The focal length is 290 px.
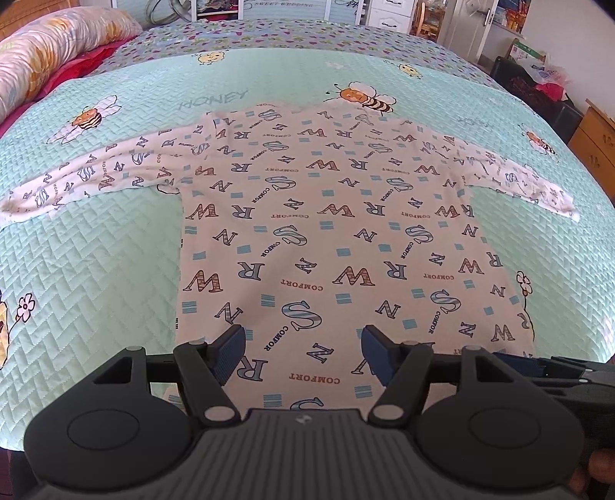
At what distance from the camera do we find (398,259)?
27.4cm

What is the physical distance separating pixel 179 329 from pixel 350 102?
1.588ft

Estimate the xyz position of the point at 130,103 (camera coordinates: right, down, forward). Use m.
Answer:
(-0.356, -0.325, 0.449)

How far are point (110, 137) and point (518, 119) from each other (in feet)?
3.54

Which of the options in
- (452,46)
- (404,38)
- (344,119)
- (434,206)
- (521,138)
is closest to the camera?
(434,206)

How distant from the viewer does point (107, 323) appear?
0.21m

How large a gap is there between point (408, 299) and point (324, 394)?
11.5 cm

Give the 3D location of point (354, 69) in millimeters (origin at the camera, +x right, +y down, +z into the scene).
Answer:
(136, -497, 615)

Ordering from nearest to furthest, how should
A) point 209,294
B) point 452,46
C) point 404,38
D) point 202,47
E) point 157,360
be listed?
1. point 157,360
2. point 209,294
3. point 202,47
4. point 404,38
5. point 452,46

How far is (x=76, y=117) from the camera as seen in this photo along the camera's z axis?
0.42m

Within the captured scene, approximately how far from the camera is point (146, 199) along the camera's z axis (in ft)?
0.99

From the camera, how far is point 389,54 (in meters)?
0.81

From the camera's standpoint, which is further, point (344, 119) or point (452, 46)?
point (452, 46)

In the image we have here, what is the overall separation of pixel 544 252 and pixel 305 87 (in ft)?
1.72

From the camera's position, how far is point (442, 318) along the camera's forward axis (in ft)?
0.79

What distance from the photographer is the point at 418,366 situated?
0.265 ft

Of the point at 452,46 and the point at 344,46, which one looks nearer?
the point at 344,46

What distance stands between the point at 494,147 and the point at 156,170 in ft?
2.04

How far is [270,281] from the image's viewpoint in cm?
24.8

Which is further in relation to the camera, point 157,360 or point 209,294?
point 209,294

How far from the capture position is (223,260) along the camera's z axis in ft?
0.84

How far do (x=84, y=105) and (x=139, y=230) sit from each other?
1.678 feet

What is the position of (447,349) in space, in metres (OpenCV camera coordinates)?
(0.128, 0.079, 0.222)
